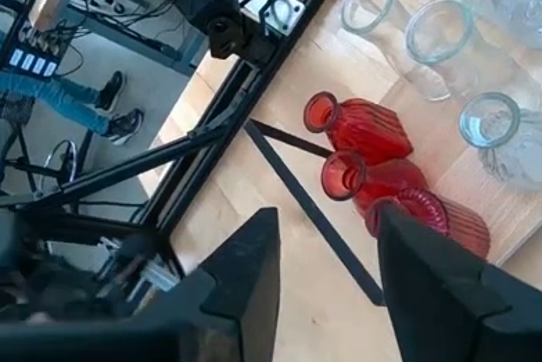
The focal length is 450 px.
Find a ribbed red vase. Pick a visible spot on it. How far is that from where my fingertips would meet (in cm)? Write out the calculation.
Where the fingertips would meet: at (327, 229), depth ≈ 10.9 cm
Ribbed red vase: at (361, 125), depth ≈ 40.6 cm
Forward = object depth - fingertip depth = 40.6 - 10.9 = 29.7 cm
Right of the fingertips ≈ 5.9 cm
Down from the fingertips ≈ -4.3 cm
Total distance = √(forward² + right² + down²) = √(29.7² + 5.9² + (-4.3)²) = 30.6 cm
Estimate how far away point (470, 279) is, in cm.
6.9
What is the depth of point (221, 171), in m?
0.70
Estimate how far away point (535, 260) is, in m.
0.38
